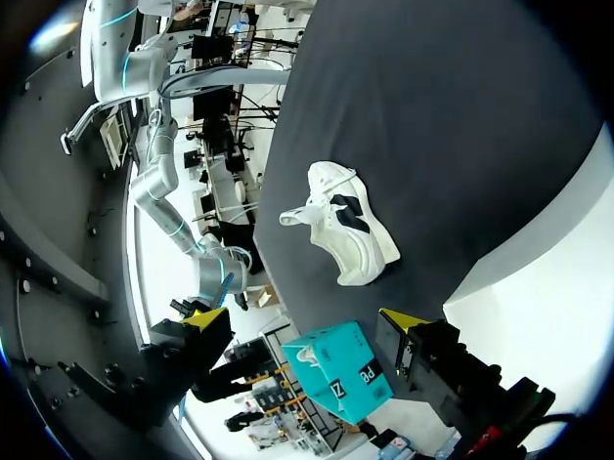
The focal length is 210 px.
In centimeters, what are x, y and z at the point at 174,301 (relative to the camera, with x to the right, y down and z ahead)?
(-24.3, 13.0, 30.7)

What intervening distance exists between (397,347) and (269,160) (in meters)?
0.810

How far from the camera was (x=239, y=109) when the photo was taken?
1.139 m

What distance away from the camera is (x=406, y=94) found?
10.09 inches

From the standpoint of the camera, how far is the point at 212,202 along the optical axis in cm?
354.6

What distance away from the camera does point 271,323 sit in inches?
124.11

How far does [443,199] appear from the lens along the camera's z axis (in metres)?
0.263

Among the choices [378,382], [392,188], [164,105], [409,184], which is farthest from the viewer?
[164,105]

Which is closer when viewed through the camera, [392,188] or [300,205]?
[392,188]

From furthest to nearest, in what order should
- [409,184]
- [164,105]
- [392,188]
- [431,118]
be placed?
[164,105]
[392,188]
[409,184]
[431,118]

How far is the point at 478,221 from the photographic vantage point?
217 millimetres

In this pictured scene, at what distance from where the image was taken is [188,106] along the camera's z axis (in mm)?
3832

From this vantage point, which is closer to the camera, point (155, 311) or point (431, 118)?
point (431, 118)

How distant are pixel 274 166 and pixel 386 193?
1.691 ft

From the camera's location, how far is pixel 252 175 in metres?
3.555

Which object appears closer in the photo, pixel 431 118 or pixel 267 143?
pixel 431 118

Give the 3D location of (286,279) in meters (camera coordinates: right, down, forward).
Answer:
(-0.094, 0.234, 0.946)

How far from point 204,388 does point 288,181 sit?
7.516 ft

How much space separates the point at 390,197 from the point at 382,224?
57 mm

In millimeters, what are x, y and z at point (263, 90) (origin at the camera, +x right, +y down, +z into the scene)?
(-630, -2063, 2486)

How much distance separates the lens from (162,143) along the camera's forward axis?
605mm

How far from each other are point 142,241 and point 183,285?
125.4 cm

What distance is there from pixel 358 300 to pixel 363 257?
0.714 ft
